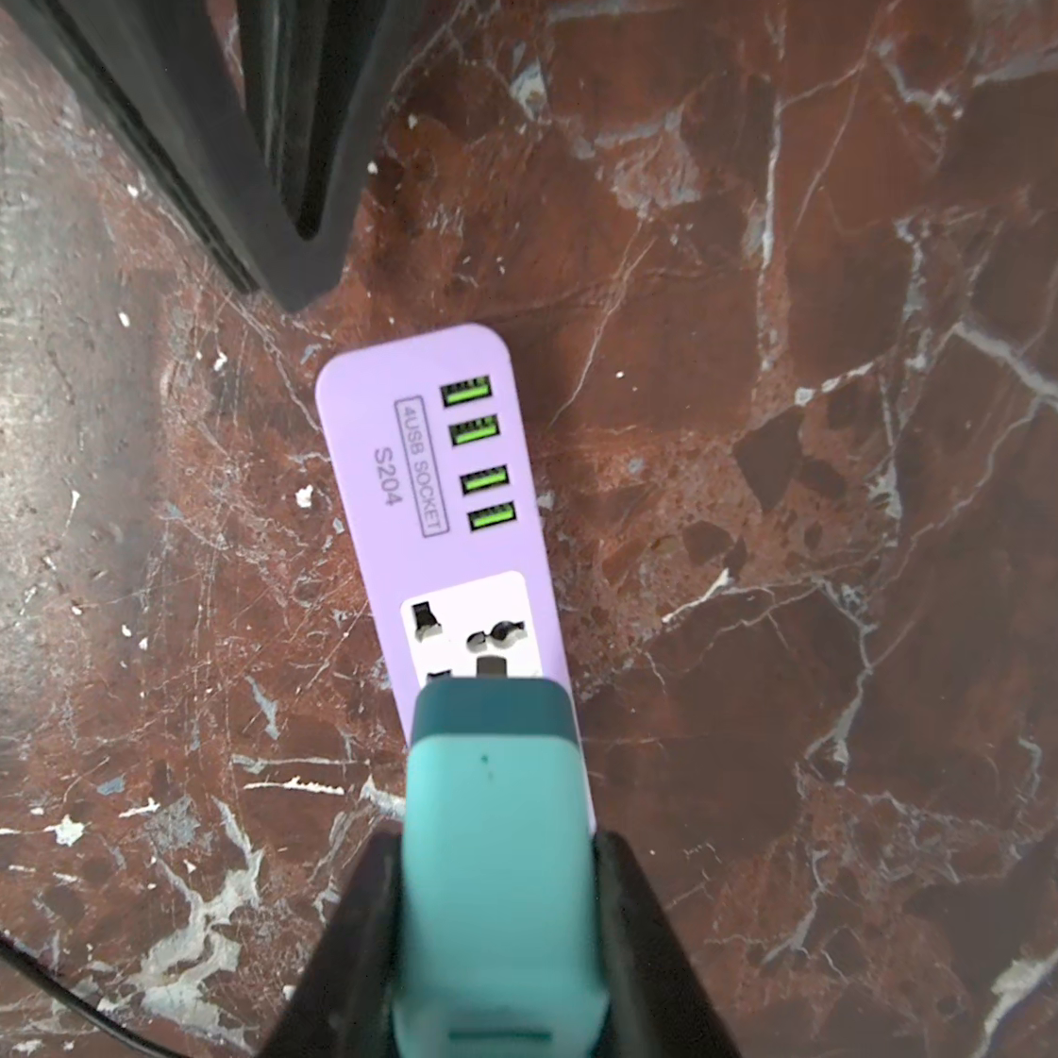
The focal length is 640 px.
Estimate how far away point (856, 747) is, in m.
0.24
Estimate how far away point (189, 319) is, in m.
0.17
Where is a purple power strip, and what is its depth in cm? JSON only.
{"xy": [427, 541], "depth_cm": 16.6}
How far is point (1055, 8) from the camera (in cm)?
18.8
